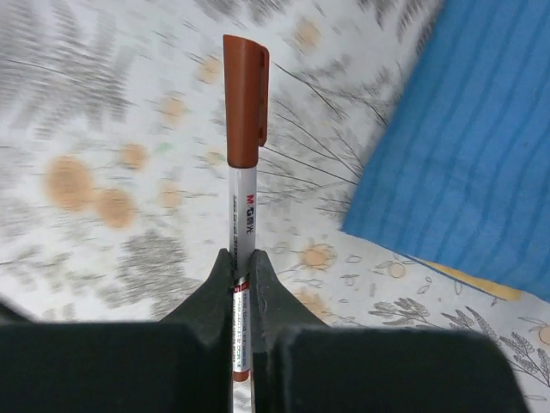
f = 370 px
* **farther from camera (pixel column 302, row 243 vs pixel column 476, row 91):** pixel column 302, row 243
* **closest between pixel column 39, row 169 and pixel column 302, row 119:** pixel column 302, row 119
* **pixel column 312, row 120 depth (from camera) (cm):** 22.5
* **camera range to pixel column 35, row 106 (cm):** 25.5
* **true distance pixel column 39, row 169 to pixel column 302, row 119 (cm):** 19.4
